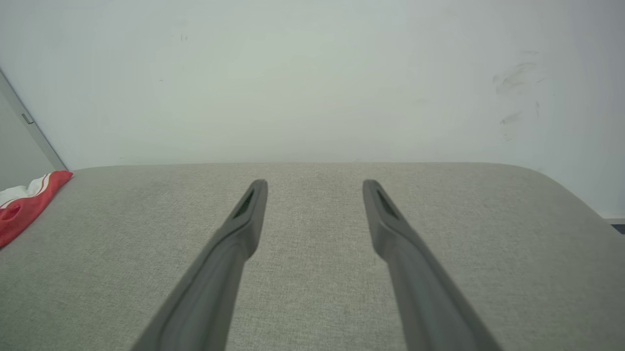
Q: Depth estimate for the wall at (518, 83), please. No need to be exact.
A: Close to 503 millimetres.
Q: Looking at this photo, what's the depth of point (483, 21)? No need to be exact.
A: 457 millimetres.
Q: What distance separates point (563, 162) from the wall at (518, 83)? No need to be exact.
A: Estimated: 265 millimetres.
Q: Say how far point (549, 13) is from point (143, 225). No need to be exact.
A: Best guess: 813 millimetres.
Q: What's the distance to point (417, 282) from the camera position? No need to be exact.
A: It's roughly 63 millimetres from the lens.
Q: Can you measure point (137, 125) to point (417, 282)? No need to be exact.
A: I'd say 853 millimetres.
Q: Which is the far one, point (143, 225) or point (549, 13)?
A: Point (549, 13) is further away.
